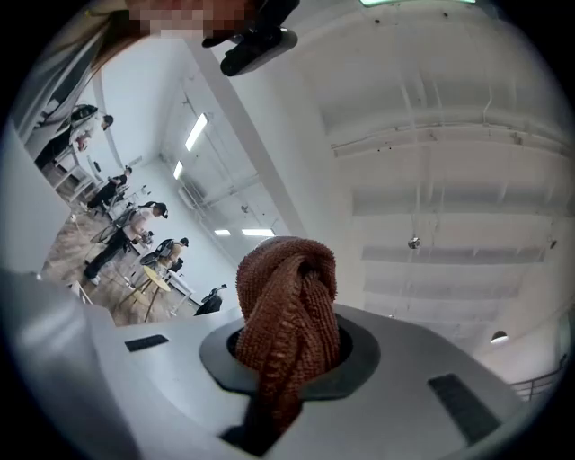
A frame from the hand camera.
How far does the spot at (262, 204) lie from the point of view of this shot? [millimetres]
3835
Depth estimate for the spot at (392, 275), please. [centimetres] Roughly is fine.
319
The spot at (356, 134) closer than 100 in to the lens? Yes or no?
yes
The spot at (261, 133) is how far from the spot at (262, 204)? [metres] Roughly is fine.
2.95
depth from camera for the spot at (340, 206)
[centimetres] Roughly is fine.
217
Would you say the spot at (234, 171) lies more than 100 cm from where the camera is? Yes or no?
yes
